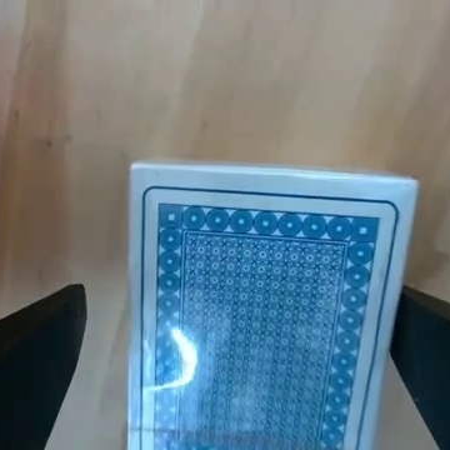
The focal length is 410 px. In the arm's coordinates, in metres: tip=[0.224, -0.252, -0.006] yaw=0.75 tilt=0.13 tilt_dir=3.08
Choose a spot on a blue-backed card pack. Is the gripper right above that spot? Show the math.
Blue-backed card pack: pixel (264, 311)
Where the gripper would land: (234, 299)
Offset right in the picture ≈ 0.007 m
Offset up in the picture ≈ 0.002 m
Picture right, in the arm's axes = (cos(yaw), sin(yaw)) = (cos(0.75), sin(0.75)) = (0.732, 0.682)
Picture up, in the arm's axes = (-sin(yaw), cos(yaw)) = (-0.682, 0.732)
Move = offset right · picture right + offset up · picture up = 0.007 · (0.732, 0.682) + 0.002 · (-0.682, 0.732) = (0.004, 0.006) m
Goal = tip + move = (0.224, -0.252) + (0.004, 0.006) = (0.228, -0.246) m
Length of the move = √(0.004² + 0.006²) = 0.007 m
Lined up (within 0.02 m)? 0.007 < 0.02, so yes
